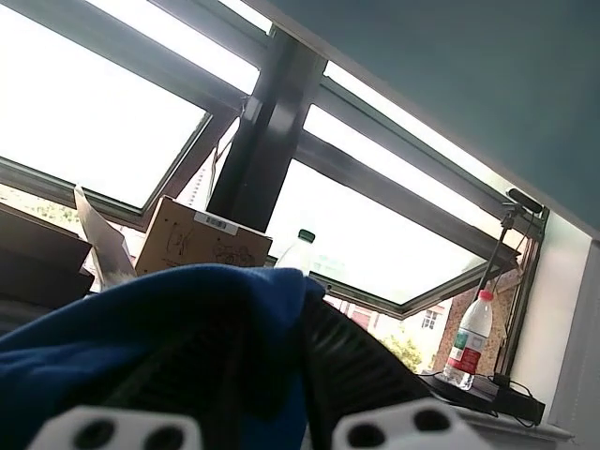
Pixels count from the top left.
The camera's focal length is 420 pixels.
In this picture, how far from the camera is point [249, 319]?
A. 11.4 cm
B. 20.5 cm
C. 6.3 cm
A. 11.4 cm
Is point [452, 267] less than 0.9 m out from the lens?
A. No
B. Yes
A. No
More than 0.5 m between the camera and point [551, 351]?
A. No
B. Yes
B. Yes
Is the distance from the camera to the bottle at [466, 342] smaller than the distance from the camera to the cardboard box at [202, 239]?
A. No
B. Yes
A. No
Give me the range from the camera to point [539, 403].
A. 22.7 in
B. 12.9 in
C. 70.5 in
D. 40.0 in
D. 40.0 in
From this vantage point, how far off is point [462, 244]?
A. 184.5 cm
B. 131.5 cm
B. 131.5 cm
